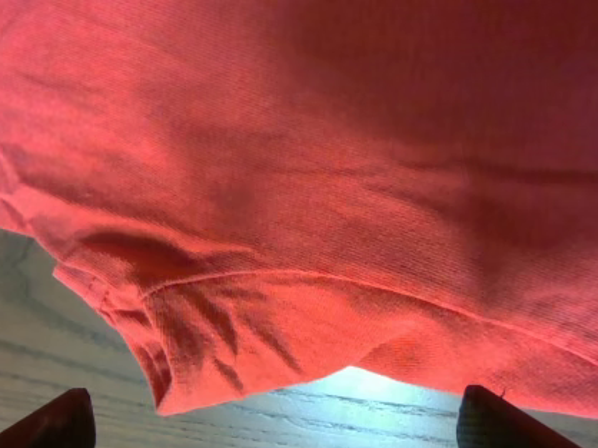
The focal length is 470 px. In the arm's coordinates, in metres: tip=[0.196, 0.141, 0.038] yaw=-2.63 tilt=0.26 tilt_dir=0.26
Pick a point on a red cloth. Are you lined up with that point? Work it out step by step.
Red cloth: at (399, 188)
Where the gripper would land: (310, 327)
Gap right in the image ≈ 0.021 m
Gap up in the image ≈ 0.041 m
Image right, in the arm's axes = (cos(yaw), sin(yaw)) = (cos(-2.63), sin(-2.63)) = (-0.872, -0.490)
Image up, in the arm's axes = (-sin(yaw), cos(yaw)) = (0.490, -0.872)
Move = gap right × image right + gap up × image up = 0.021 × (-0.872, -0.490) + 0.041 × (0.490, -0.872) = (0.002, -0.046) m
Goal = tip + move = (0.196, 0.141) + (0.002, -0.046) = (0.198, 0.095) m
Distance to move = √(0.002² + (-0.046)²) = 0.046 m
Lined up (within 0.02 m)? 0.046 ≥ 0.02, so no
